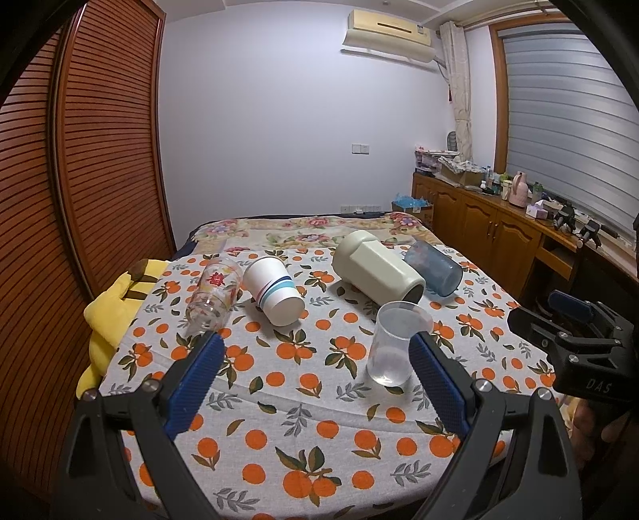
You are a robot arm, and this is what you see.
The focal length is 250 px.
<question>What's the end-to-end length of the white paper cup seen at (x=269, y=282), in mm? No need to be exact.</question>
<answer>About 102 mm</answer>
<question>Distance of the orange-print cloth seen at (x=291, y=434) from the lens, in mm? No need to be exact.</question>
<answer>About 190 mm</answer>
<question>In this picture, how far from the camera is the yellow plush toy, in mm? No need to be exact.</question>
<answer>About 399 mm</answer>
<question>How wide is the white paper cup seen at (x=269, y=282) from the gripper's point of view, in mm? No need to be exact.</question>
<answer>About 57 mm</answer>
